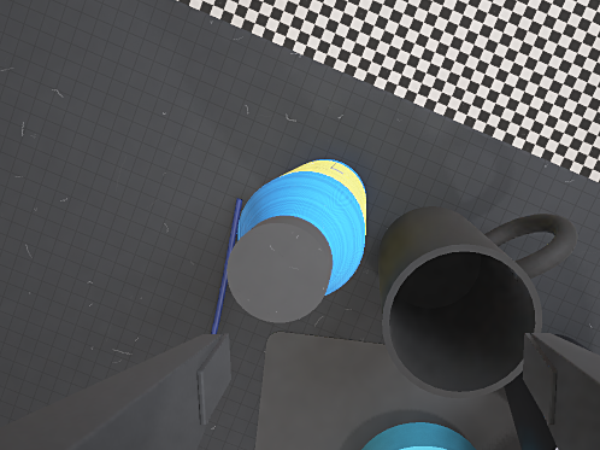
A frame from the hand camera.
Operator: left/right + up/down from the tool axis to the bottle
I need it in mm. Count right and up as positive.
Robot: (-24, +17)
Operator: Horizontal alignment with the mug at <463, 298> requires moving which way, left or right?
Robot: right
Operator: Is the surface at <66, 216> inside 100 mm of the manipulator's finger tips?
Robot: no
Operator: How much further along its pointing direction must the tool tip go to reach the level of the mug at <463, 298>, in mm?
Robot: 182
